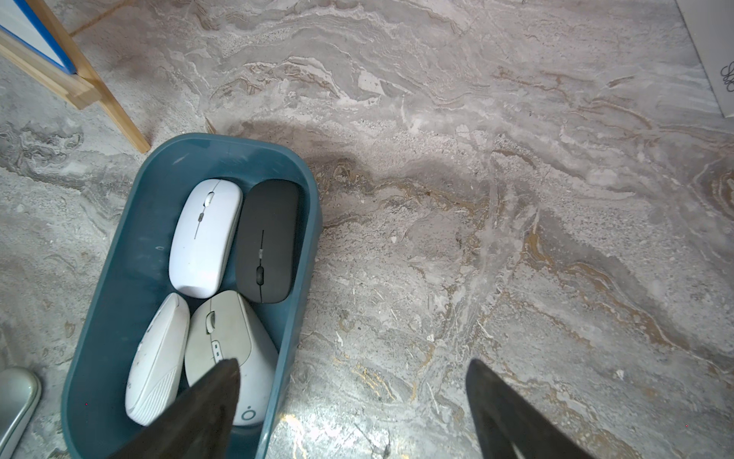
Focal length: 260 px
The distance from the camera to the point at (483, 372) is 85 mm.
In the real scene, the point at (144, 440) and the storage box at (131, 246) are separated by 216 mm, point to point.
The storage box at (131, 246) is at a depth of 221 mm.
